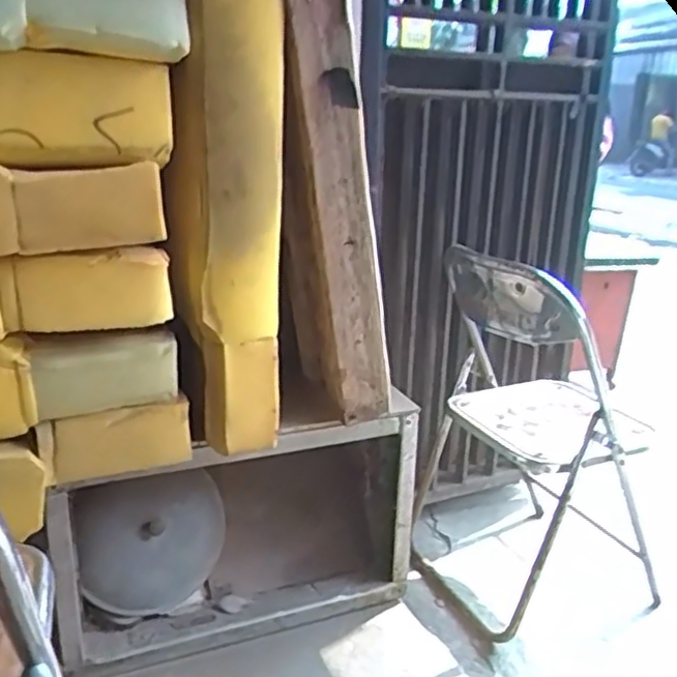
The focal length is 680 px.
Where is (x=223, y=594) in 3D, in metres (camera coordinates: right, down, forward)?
(-0.214, 0.475, 1.262)

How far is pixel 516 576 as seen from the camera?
68.43 inches

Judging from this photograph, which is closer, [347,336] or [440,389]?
[347,336]

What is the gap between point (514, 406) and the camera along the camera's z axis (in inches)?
68.01

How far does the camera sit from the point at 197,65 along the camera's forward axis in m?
0.847

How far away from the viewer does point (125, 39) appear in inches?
31.04

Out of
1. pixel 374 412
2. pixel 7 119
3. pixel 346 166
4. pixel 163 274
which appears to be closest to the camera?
pixel 7 119

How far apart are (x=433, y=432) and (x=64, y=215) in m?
1.239

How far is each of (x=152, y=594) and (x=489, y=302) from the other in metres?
0.874

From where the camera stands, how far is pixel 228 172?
92.5 cm

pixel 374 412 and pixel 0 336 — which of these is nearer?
pixel 0 336

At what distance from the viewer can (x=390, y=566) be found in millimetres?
1325

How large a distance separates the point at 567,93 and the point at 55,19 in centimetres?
166.5

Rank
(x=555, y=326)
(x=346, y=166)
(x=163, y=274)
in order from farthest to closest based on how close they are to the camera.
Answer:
(x=555, y=326) > (x=346, y=166) > (x=163, y=274)

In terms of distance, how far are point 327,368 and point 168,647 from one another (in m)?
0.552

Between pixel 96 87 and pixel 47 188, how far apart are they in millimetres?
132

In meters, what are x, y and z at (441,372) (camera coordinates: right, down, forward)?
(0.275, 0.090, 1.828)

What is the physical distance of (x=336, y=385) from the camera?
1154mm

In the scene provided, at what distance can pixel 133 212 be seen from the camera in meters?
0.856

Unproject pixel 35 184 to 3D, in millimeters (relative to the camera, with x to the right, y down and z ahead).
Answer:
(-355, -180, 798)

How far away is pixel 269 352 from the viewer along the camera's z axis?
39.86 inches

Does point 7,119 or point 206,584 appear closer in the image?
point 7,119

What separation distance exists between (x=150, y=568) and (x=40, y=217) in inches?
25.74
